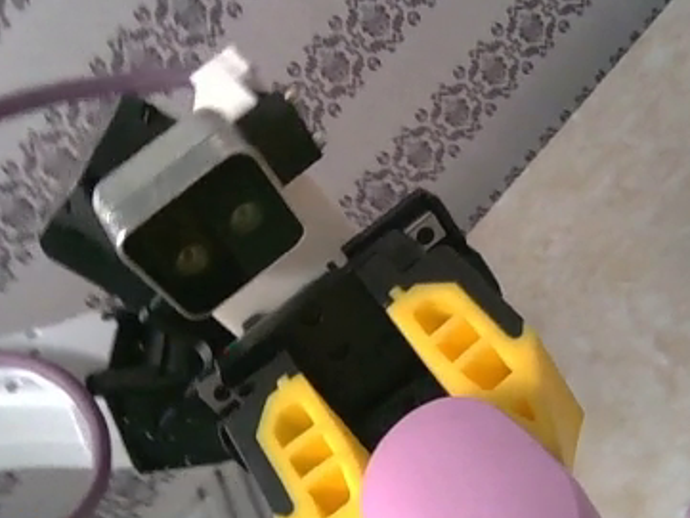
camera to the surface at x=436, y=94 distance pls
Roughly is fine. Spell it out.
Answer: Thirty-one inches
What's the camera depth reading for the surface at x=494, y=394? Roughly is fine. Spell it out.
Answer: Seven inches
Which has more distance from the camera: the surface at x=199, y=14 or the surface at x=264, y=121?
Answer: The surface at x=199, y=14
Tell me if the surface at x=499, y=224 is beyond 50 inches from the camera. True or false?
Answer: False
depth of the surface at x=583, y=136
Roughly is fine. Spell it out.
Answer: Twenty-nine inches
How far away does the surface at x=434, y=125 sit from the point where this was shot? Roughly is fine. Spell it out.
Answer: Thirty-two inches
